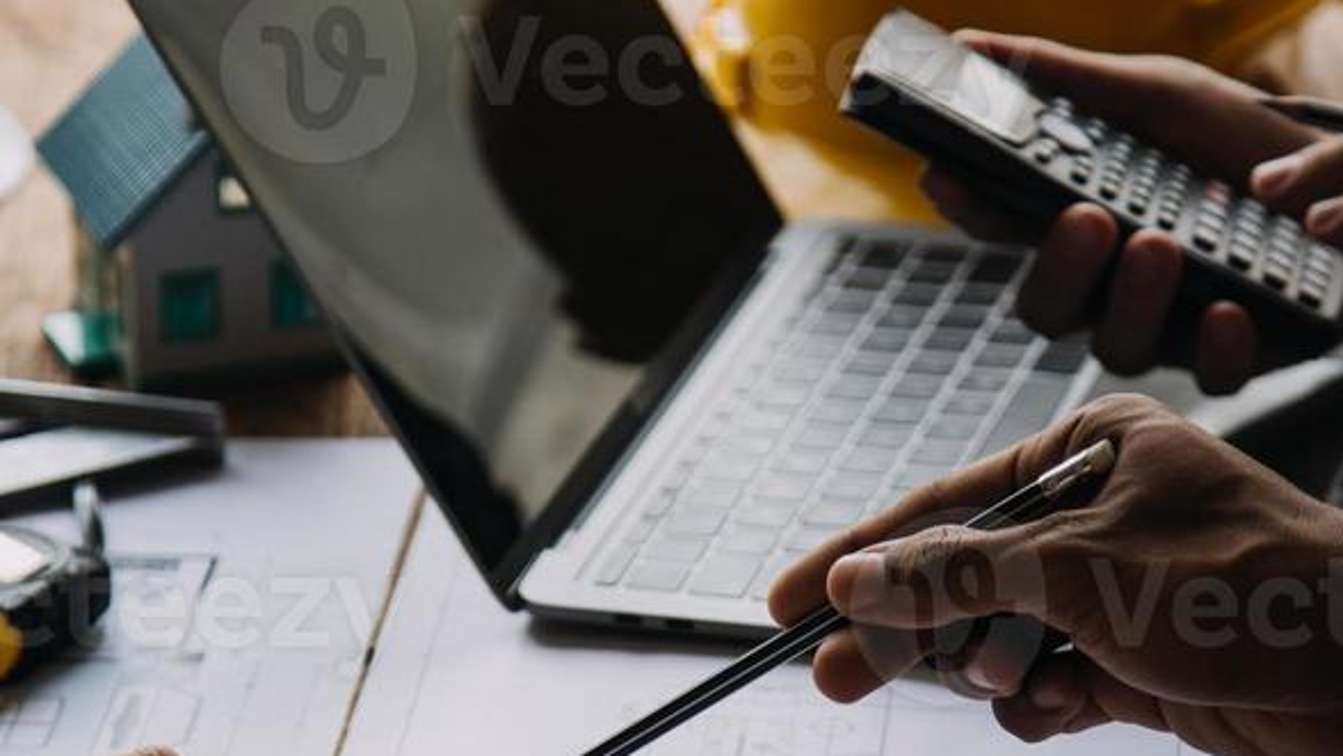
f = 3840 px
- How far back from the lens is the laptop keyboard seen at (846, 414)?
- Close to 1197 mm.
